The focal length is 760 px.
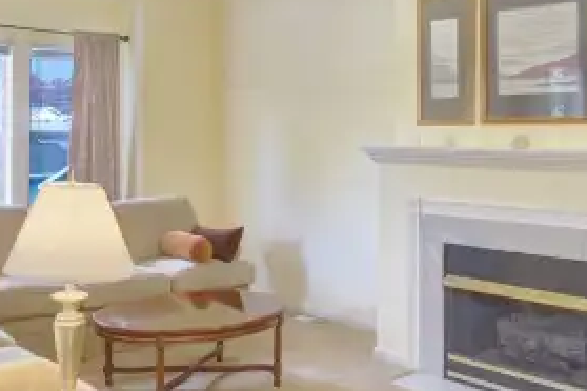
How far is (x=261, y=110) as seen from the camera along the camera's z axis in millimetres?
6186

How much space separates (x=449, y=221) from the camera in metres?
4.42

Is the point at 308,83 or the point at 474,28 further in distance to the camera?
the point at 308,83

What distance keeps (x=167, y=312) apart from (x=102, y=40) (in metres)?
2.66

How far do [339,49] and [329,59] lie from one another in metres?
0.12

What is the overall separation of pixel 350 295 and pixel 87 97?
97.7 inches

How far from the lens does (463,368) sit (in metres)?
4.41

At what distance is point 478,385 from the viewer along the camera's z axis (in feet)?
14.2

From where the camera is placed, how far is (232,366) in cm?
421

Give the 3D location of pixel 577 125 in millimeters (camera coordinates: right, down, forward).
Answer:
(1376, -357, 3903)

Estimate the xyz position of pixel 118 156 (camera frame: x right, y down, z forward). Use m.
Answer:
(-1.42, -0.31, 6.01)

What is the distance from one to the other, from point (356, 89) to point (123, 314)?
95.9 inches

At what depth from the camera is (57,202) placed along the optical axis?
84.8 inches

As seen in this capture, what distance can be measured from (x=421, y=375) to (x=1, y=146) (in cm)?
334

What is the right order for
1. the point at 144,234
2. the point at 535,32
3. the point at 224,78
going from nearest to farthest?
the point at 535,32
the point at 144,234
the point at 224,78

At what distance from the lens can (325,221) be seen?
5.77 m

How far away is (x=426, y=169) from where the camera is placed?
450 centimetres

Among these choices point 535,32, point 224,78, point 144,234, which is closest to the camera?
point 535,32

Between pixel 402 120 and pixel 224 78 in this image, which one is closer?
pixel 402 120

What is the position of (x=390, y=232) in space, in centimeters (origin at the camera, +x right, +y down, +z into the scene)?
(57, 21, 469)

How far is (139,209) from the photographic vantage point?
5435 mm

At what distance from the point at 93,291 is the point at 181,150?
6.84 ft
